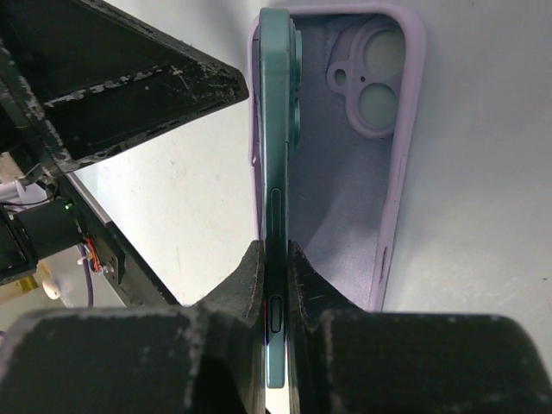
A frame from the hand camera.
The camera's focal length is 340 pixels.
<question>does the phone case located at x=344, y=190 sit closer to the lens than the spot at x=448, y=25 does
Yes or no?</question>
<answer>no</answer>
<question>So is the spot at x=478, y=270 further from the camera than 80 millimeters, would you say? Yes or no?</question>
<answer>yes</answer>
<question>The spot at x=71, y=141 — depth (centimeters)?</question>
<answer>12.6 centimeters</answer>
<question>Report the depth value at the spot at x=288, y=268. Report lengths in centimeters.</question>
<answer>10.7 centimeters</answer>
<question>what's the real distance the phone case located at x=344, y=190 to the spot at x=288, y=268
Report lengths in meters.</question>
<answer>0.060 meters</answer>
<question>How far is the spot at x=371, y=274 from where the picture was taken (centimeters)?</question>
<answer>16.1 centimeters</answer>
